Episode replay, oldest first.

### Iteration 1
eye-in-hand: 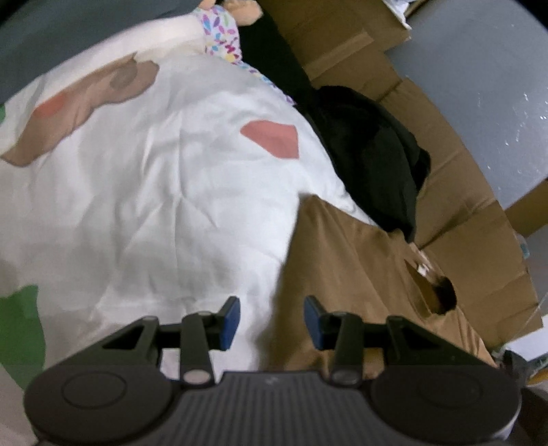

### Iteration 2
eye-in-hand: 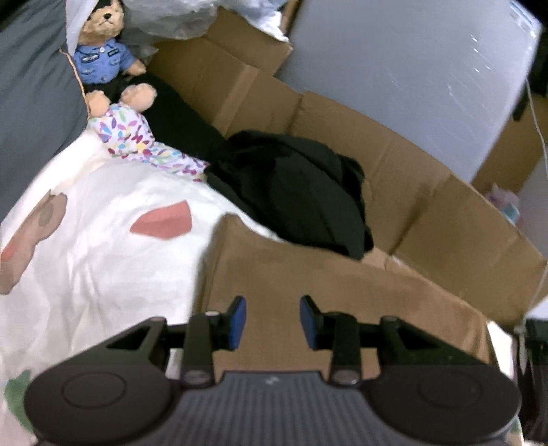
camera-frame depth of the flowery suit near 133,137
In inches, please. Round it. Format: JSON {"answer_in": 15}
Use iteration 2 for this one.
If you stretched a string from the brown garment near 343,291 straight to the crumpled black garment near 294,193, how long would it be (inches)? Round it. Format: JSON {"answer_in": 6}
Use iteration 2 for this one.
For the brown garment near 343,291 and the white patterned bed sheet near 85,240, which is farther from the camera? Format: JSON {"answer": "brown garment"}
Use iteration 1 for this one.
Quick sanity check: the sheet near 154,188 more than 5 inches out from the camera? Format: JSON {"answer": true}
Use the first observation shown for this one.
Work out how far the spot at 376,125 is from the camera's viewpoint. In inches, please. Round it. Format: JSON {"answer_in": 13}
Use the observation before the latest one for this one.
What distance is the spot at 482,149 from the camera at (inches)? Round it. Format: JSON {"answer_in": 14}
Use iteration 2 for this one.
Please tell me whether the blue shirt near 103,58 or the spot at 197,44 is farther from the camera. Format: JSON {"answer": "spot at 197,44"}
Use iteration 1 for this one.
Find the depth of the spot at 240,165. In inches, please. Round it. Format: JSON {"answer_in": 8}
